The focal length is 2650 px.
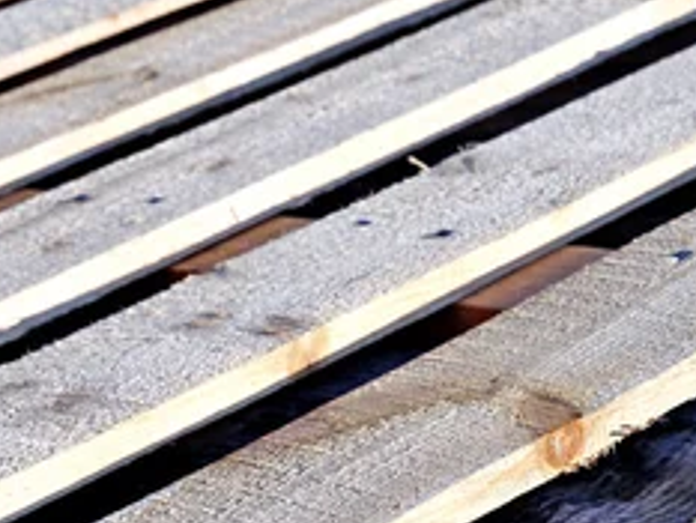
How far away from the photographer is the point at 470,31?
2367mm

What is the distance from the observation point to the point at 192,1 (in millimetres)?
2615

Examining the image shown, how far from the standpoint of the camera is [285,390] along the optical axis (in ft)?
6.01

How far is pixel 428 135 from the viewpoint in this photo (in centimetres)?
218

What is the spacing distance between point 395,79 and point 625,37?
0.21 meters

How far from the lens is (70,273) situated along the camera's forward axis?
1.97 metres

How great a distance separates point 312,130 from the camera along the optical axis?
7.16ft

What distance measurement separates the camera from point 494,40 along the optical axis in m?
2.32

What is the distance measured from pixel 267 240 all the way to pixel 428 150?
0.77ft

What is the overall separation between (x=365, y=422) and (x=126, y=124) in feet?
2.53

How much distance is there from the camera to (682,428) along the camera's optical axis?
1642 millimetres

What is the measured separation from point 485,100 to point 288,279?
0.41 meters

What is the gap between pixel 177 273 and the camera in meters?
2.04

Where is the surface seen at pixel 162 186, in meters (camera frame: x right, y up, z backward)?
(-0.15, 0.06, -2.12)

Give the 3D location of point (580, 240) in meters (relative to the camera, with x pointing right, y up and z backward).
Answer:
(0.17, 0.02, -1.98)

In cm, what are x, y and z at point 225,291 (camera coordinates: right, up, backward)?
(-9, -2, -186)

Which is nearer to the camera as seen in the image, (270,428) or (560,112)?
(270,428)

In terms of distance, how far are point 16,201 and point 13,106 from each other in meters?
0.13

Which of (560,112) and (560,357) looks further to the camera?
(560,112)

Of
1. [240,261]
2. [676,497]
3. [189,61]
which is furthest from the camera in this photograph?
[189,61]

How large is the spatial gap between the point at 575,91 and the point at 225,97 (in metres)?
0.32

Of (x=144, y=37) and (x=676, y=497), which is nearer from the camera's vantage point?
(x=676, y=497)

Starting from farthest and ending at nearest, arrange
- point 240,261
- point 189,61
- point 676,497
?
point 189,61
point 240,261
point 676,497
